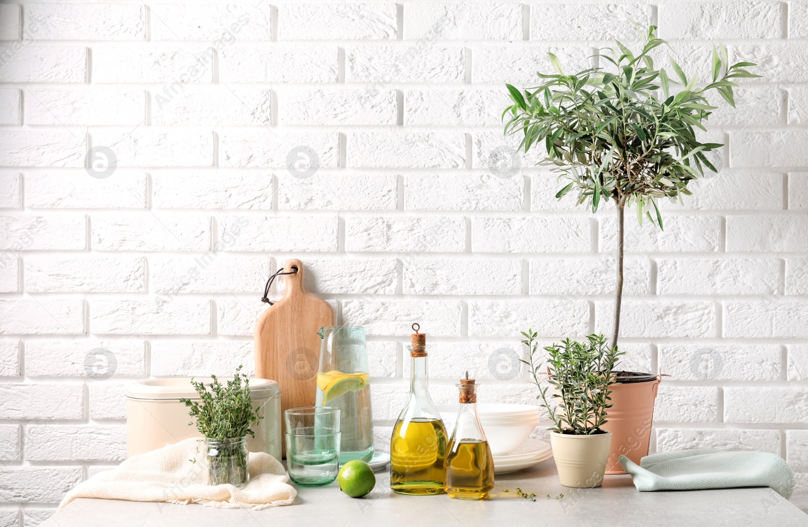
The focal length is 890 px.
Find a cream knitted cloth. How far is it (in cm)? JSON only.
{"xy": [187, 480], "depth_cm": 137.6}
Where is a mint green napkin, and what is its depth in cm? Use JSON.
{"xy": [710, 471], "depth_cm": 144.9}
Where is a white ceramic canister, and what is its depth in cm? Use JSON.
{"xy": [174, 419], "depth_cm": 145.0}
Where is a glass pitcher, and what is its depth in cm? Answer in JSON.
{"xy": [347, 388], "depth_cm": 151.7}
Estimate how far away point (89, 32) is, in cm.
166.6
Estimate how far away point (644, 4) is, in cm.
163.9
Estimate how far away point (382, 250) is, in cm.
164.5
